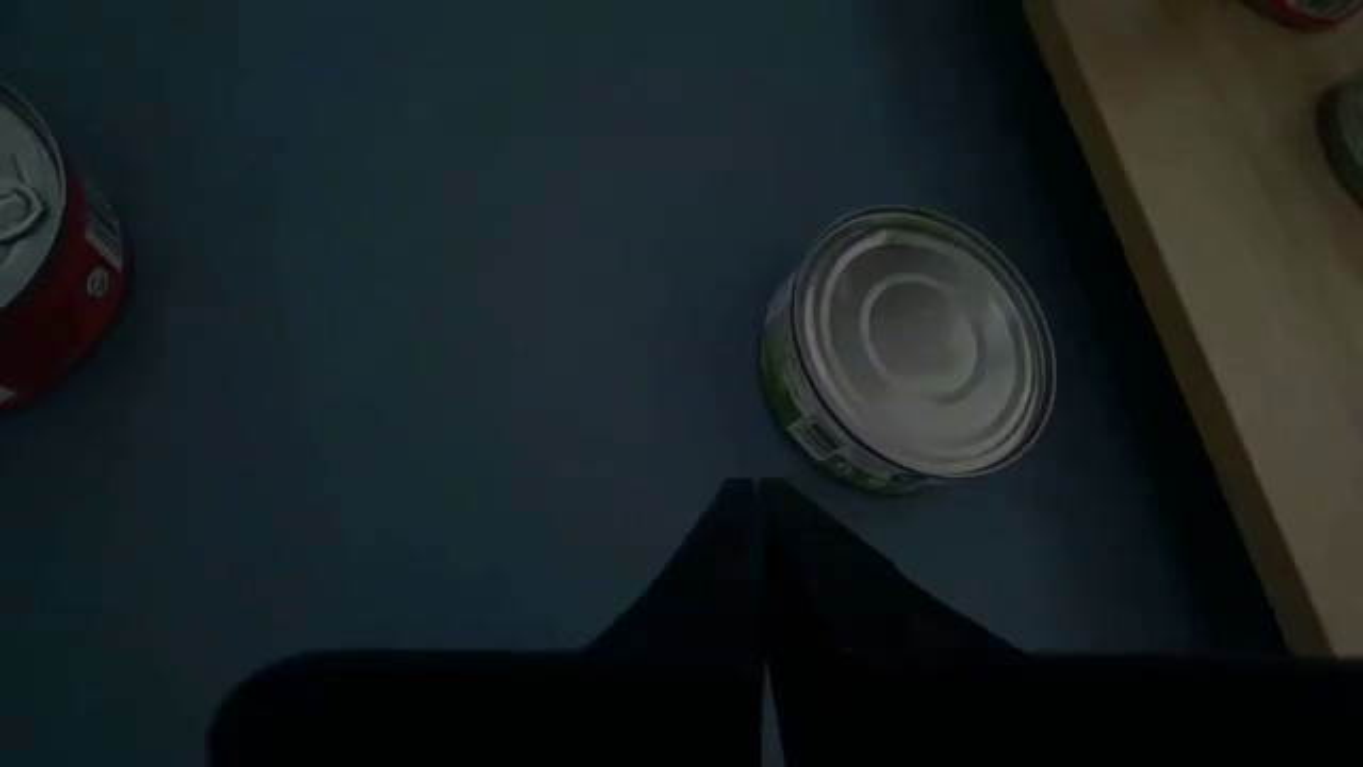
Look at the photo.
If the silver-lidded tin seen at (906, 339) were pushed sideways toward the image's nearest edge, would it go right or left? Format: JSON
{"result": "right"}
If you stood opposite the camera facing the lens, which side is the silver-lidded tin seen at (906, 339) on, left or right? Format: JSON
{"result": "left"}
